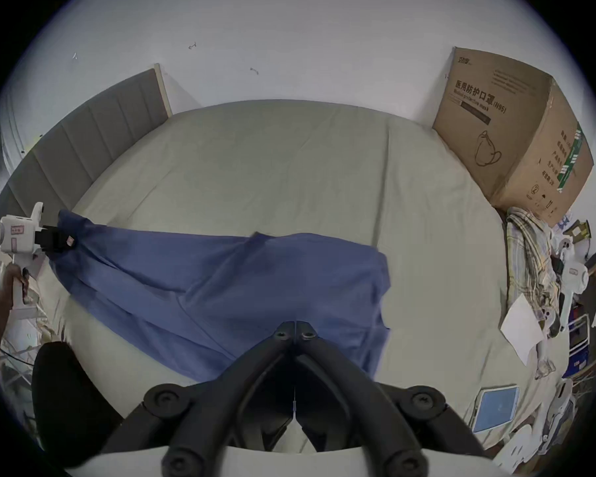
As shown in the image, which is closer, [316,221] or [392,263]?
[392,263]

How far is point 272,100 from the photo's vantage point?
2.439 ft

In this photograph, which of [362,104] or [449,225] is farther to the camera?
[362,104]

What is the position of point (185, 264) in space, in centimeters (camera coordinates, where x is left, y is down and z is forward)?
(16.6, 3.8, 24.3)

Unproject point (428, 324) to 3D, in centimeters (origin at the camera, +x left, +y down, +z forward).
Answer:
(-17.3, 11.1, 19.1)

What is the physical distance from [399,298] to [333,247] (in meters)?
0.114

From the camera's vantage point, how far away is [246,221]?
286 mm

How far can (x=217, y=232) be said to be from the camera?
0.903 ft

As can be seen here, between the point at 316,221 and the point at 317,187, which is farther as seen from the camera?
the point at 317,187

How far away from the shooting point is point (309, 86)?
2.273 ft

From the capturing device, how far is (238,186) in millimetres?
338

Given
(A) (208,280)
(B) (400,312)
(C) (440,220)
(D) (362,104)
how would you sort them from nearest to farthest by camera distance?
(B) (400,312)
(A) (208,280)
(C) (440,220)
(D) (362,104)

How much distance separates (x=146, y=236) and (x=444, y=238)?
543 mm

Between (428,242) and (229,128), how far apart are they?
636mm

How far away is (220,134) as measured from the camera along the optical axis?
50.1 cm

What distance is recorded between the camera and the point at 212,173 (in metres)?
0.370

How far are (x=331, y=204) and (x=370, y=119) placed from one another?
0.553 metres

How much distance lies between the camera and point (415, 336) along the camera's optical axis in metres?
0.183

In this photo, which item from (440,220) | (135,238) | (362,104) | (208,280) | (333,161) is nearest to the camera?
(208,280)

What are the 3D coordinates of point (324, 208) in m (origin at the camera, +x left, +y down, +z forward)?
(-0.043, -0.049, 0.302)

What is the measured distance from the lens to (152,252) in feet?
0.806

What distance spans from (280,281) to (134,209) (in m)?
0.381
